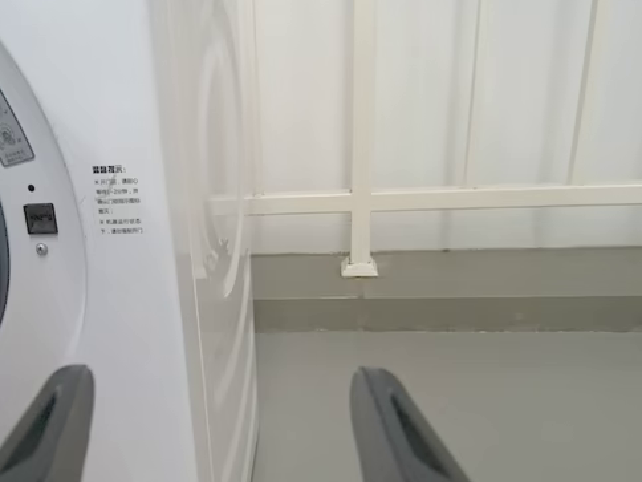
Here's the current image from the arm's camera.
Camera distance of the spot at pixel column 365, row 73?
1.31 metres

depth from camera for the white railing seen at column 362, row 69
1.31 metres

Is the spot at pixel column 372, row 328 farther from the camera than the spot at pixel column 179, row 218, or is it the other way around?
the spot at pixel column 372, row 328

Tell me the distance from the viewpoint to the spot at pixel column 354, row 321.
1.36 metres

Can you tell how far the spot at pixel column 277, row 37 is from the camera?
1.40 metres

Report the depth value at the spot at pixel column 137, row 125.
0.41 metres

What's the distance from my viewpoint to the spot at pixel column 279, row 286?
1.39 metres

